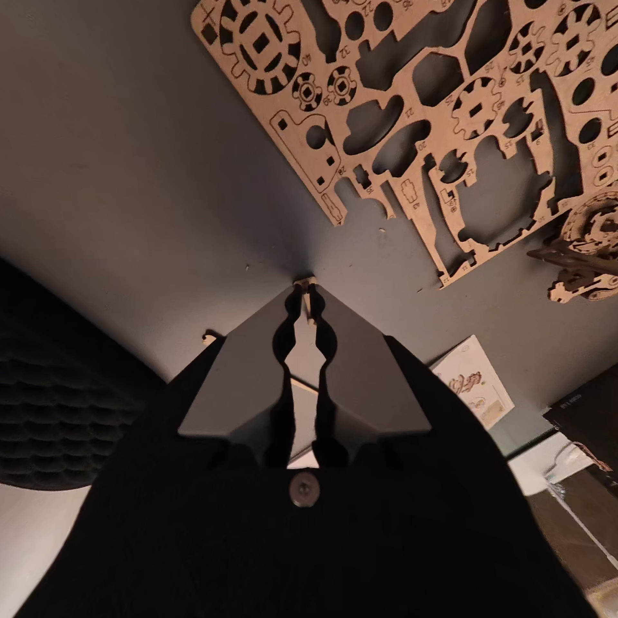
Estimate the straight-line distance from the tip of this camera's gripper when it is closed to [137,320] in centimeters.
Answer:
10.2

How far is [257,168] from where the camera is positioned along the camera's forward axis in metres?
0.126

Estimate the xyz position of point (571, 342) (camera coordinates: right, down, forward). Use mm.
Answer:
(248, 31, 245)

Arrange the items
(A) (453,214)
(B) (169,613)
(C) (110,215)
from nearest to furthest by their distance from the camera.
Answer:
(B) (169,613)
(C) (110,215)
(A) (453,214)

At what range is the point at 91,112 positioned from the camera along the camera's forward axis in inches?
4.15

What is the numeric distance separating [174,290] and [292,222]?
0.078m

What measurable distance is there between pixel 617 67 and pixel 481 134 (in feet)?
0.208

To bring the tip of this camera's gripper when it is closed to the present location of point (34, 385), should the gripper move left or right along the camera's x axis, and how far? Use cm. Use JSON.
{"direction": "left", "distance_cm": 14.7}

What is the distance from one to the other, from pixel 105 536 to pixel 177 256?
121mm

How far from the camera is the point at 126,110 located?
0.351ft

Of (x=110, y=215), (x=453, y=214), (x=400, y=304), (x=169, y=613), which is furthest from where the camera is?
(x=400, y=304)

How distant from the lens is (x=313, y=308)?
0.415 feet

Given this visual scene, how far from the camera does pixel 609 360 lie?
0.894ft

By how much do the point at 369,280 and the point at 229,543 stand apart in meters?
0.149

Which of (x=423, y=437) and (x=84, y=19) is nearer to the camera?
(x=423, y=437)

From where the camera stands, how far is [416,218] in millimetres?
149

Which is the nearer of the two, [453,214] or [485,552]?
[485,552]

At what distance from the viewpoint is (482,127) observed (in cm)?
12.6

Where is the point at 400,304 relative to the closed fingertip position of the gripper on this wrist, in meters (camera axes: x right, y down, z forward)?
(0.067, 0.010, 0.032)

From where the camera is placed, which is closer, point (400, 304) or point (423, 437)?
point (423, 437)

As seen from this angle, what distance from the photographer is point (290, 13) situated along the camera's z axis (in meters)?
0.097

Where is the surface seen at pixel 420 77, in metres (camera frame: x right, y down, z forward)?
(0.051, -0.105, 0.117)

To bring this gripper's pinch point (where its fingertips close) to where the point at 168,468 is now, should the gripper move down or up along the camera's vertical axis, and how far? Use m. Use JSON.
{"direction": "down", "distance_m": 0.048}

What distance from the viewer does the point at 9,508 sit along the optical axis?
0.695ft

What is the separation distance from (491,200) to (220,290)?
6.75 inches

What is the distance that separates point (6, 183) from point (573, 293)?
0.318 meters

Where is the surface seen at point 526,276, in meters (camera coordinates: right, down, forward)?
(0.163, -0.025, 0.194)
